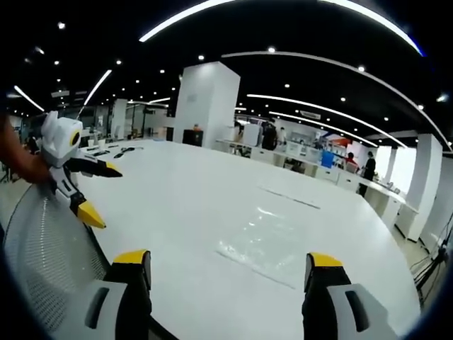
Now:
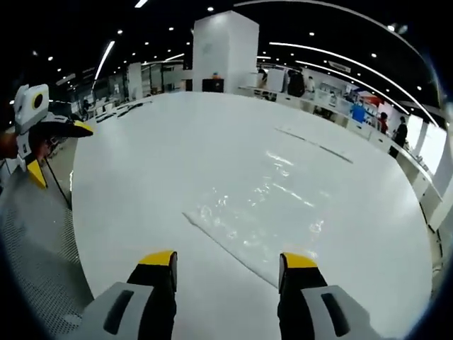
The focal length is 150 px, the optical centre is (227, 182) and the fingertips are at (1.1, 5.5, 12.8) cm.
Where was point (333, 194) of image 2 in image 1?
[307, 236]
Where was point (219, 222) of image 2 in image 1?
[243, 256]
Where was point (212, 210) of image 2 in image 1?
[235, 249]
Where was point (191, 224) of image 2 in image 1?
[224, 257]
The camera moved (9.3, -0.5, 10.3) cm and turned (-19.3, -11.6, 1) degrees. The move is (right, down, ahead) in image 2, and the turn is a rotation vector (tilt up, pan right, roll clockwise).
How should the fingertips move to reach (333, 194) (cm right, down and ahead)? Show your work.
Same point in image 1: (307, 236)
Lens distortion: too large to triangulate
Estimated depth ≈ 22.6 cm
Right of the camera ≈ 19.8 cm
Down from the camera ≈ 2.2 cm
Offset = (right, down, depth) − fingertips = (19.8, 2.2, 22.6) − (1.1, 5.5, 12.8) = (18.7, -3.3, 9.8) cm
Between the fingers? no
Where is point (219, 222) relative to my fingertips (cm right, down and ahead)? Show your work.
Same point in image 1: (243, 256)
Lens distortion: small
Corrected for the turn = (243, 256) rotated by (19.3, 11.6, -1) degrees = (273, 201)
Shift in x = 273 − 219 = 54 px
Pixels from centre = 273 − 227 = 46 px
Depth = (focal length × move right − pixels from centre × move ahead) ÷ shift = (150 × 9.3 − 46 × 10.3) ÷ 54 = (1395 − 473.8) ÷ 54 = 921.2 ÷ 54 = 17.1 cm
Right of the camera = (x − centre x) × depth ÷ focal length = (219 − 227) × 17.1 ÷ 150 = -0.9 cm
Down from the camera = (y − centre y) × depth ÷ focal length = (222 − 182) × 17.1 ÷ 150 = 4.6 cm
Offset = (right, down, depth) − fingertips = (-0.9, 4.6, 17.1) − (1.1, 5.5, 12.8) = (-2.0, -0.9, 4.3) cm
Between the fingers? no
